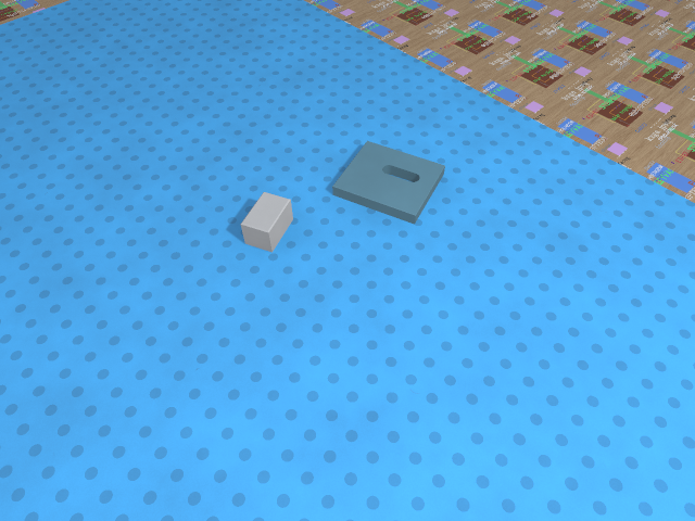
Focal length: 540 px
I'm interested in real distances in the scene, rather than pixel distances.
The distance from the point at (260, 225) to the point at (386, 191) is 119 mm.
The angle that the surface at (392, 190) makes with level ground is 0 deg.
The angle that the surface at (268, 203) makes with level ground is 0 deg.
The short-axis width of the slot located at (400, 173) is 12 mm.
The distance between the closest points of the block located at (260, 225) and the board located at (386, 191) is 46 mm.
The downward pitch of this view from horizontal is 51 deg.
